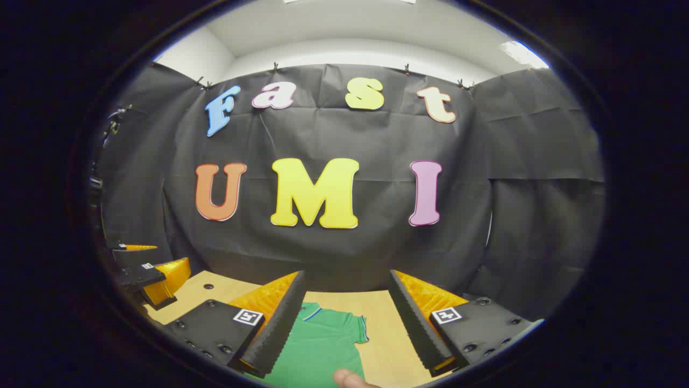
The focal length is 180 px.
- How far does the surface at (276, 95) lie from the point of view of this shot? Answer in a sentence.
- The camera sees the surface at (276, 95) at a depth of 721 mm.
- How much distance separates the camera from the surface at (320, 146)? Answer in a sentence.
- The scene depth at the surface at (320, 146) is 704 mm.
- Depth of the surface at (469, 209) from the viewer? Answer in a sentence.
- In camera coordinates, the surface at (469, 209) has a depth of 677 mm.
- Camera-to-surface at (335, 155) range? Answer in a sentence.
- Seen from the camera, the surface at (335, 155) lies at a depth of 704 mm.
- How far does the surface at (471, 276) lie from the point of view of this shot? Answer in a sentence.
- The surface at (471, 276) is at a depth of 652 mm.
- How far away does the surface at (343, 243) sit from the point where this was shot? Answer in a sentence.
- Relative to the camera, the surface at (343, 243) sits at a depth of 669 mm.
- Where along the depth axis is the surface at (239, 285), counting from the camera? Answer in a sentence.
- The surface at (239, 285) sits 596 mm from the camera.
